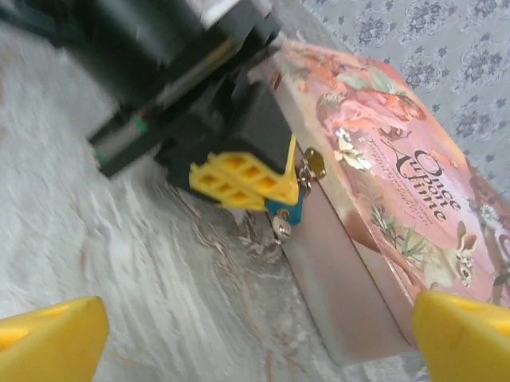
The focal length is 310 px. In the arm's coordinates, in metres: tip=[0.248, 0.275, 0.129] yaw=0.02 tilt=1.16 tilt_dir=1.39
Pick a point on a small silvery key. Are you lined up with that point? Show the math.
Small silvery key: pixel (280, 229)
Going straight down, the gripper lands at: (178, 369)
Error right in the picture ~ 0.038 m
Error up in the picture ~ 0.066 m
Picture right, in the arm's axes = (cos(yaw), sin(yaw)) = (cos(0.02), sin(0.02)) = (1.000, 0.020)
Picture up, in the arm's axes = (-sin(yaw), cos(yaw)) = (-0.020, 1.000)
Move = error right * picture right + error up * picture up = 0.038 * (1.000, 0.020) + 0.066 * (-0.020, 1.000) = (0.037, 0.067) m
Target = tip + move = (0.248, 0.275) + (0.037, 0.067) = (0.285, 0.342) m
Distance to move = sqrt(0.037**2 + 0.067**2) = 0.077 m
Lined up (within 0.02 m)? 0.077 >= 0.02, so no
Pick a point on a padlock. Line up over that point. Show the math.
Padlock: pixel (288, 212)
Going straight down, the gripper lands at: (178, 369)
Error right in the picture ~ 0.039 m
Error up in the picture ~ 0.073 m
Picture right, in the arm's axes = (cos(yaw), sin(yaw)) = (cos(0.02), sin(0.02)) = (1.000, 0.020)
Picture up, in the arm's axes = (-sin(yaw), cos(yaw)) = (-0.020, 1.000)
Move = error right * picture right + error up * picture up = 0.039 * (1.000, 0.020) + 0.073 * (-0.020, 1.000) = (0.038, 0.074) m
Target = tip + move = (0.248, 0.275) + (0.038, 0.074) = (0.286, 0.349) m
Distance to move = sqrt(0.038**2 + 0.074**2) = 0.083 m
Lined up before the move (within 0.02 m)? 0.083 >= 0.02, so no
